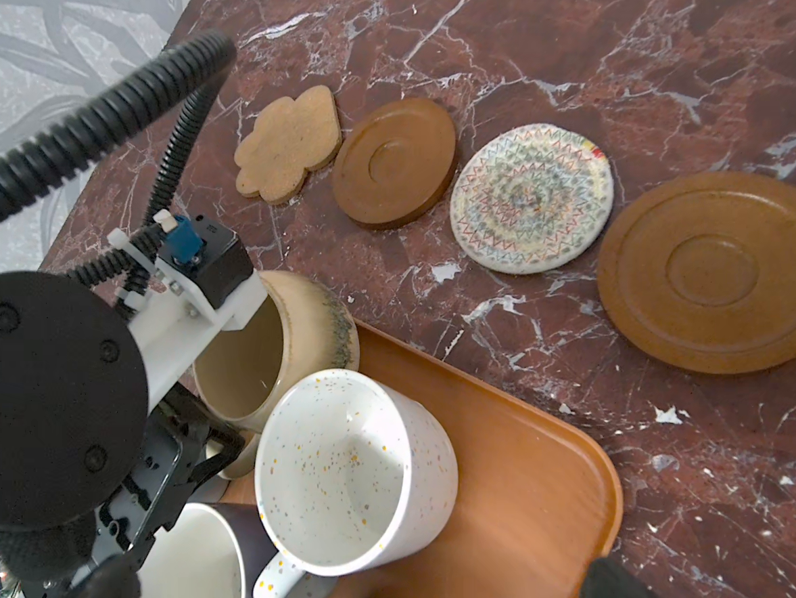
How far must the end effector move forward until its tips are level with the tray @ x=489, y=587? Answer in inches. around 4 inches
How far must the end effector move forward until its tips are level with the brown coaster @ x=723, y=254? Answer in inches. around 7 inches
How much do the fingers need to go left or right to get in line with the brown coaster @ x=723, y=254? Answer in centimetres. 21 centimetres right
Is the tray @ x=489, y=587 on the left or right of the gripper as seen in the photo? right
